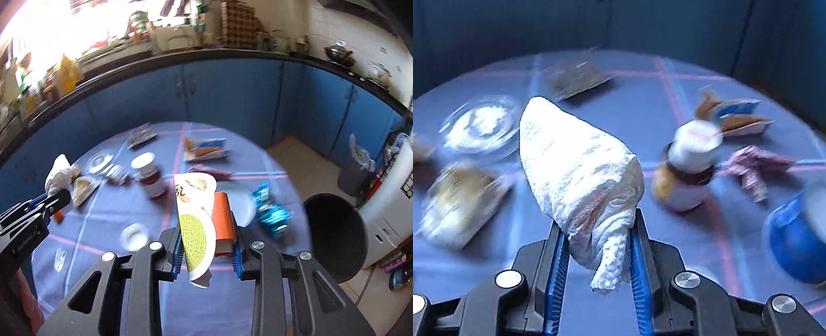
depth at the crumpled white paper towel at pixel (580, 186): 4 in
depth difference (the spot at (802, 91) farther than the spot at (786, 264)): 45 in
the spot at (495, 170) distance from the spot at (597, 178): 8 in
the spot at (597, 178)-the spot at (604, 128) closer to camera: the spot at (597, 178)
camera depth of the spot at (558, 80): 13 in
